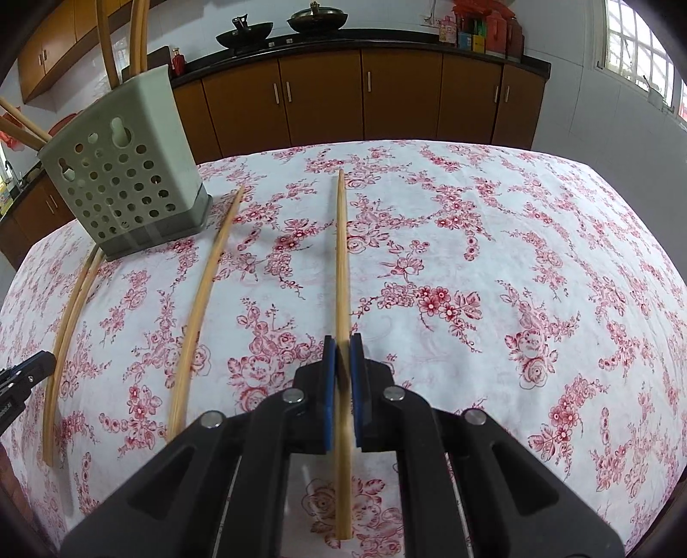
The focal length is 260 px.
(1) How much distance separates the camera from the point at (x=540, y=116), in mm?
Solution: The point at (x=540, y=116) sits about 1070 mm away.
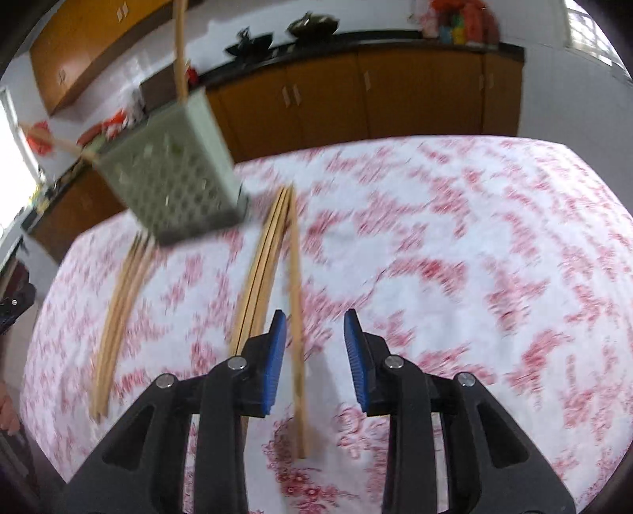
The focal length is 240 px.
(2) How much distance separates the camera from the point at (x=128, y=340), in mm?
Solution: The point at (x=128, y=340) sits about 183 mm away.
